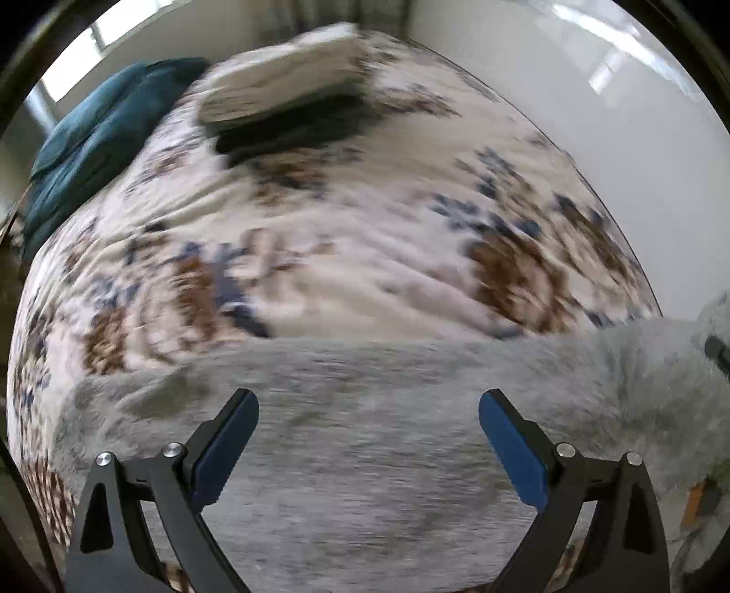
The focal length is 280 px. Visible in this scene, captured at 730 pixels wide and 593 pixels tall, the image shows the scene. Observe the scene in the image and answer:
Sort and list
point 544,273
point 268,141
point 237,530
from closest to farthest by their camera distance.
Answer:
point 237,530 → point 544,273 → point 268,141

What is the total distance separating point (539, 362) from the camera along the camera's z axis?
243 millimetres

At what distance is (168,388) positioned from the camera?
0.25 m

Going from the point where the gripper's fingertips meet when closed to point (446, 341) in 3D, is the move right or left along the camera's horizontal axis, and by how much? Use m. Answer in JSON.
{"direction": "right", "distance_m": 0.074}

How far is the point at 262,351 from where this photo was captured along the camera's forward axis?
261mm

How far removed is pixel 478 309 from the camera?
26.7 cm

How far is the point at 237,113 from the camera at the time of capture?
0.31 m

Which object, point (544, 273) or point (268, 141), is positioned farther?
point (268, 141)

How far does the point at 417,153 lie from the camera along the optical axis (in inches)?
14.44

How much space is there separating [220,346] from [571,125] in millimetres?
677

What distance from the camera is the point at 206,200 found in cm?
35.8

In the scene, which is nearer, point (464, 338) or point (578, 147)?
point (464, 338)

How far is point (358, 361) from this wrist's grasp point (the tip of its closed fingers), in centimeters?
12.5

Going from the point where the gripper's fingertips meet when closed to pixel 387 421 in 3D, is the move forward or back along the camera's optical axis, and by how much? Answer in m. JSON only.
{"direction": "forward", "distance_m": 0.104}

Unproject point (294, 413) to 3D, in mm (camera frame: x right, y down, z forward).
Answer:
(-68, 90, 240)

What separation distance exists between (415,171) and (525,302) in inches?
9.01

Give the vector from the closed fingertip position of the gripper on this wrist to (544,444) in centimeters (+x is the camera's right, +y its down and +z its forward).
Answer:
(5.7, 0.7, -6.0)

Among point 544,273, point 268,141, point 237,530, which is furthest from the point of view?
point 268,141

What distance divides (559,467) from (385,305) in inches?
8.80

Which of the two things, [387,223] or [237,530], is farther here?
[387,223]

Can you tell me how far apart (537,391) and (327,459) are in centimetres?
20.9

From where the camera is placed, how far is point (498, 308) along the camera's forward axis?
0.877ft

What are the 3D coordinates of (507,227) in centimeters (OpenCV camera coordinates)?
(17.5, -11.1, 30.7)

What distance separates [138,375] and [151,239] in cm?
22.7

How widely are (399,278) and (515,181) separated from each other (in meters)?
0.26

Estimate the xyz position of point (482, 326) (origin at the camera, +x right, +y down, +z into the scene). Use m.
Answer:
(0.113, 0.011, 0.261)

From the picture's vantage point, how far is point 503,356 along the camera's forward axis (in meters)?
0.25
